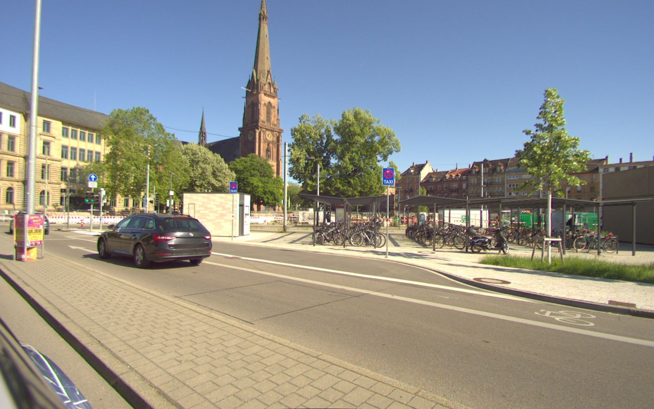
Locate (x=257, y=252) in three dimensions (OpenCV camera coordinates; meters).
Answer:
(-2.68, 1.98, 14.20)

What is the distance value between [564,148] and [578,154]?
0.42 m

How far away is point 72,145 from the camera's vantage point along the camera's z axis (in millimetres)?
70355

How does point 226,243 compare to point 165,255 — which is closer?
point 165,255

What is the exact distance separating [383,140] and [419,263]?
5013 cm

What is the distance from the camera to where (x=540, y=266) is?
1077 cm

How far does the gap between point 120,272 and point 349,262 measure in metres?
6.56

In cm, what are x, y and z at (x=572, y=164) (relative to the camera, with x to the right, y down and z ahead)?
(805, -120, 1093)

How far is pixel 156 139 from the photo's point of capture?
6382 cm

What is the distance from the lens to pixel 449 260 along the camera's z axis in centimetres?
1273

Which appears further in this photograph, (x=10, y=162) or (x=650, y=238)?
(x=10, y=162)

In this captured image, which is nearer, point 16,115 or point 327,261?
point 327,261

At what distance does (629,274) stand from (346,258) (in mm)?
7827

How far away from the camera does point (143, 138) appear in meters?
63.0

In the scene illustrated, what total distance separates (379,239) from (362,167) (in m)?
41.4

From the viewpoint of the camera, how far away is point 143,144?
61.2 metres

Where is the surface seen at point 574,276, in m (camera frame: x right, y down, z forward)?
(6.94, 1.94, 9.32)

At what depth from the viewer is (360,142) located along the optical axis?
5664cm

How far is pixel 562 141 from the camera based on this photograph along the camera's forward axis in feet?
35.2

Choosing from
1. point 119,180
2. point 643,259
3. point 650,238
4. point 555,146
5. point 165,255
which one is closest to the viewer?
point 165,255

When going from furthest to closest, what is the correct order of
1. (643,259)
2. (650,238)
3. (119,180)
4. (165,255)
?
(119,180) → (650,238) → (643,259) → (165,255)

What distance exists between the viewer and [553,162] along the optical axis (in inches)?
441

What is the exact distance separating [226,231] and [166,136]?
5076cm
